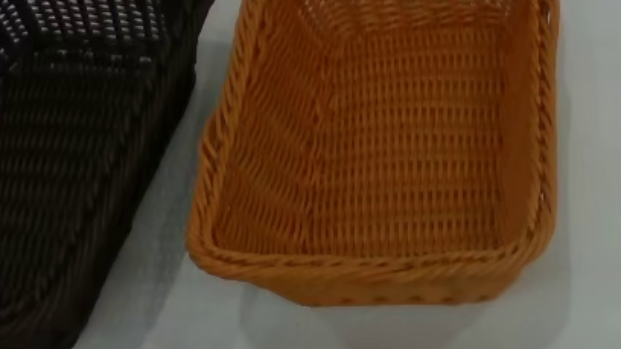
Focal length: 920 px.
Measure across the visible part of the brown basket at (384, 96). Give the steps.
Actual size: about 19.2 cm
Edge pixels: (222, 92), (555, 97)
Size in the image = sqrt((555 - 222)^2 + (97 - 92)^2) = 333 px
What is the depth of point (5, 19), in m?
0.669
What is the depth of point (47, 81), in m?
0.662
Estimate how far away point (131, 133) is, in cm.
55.1
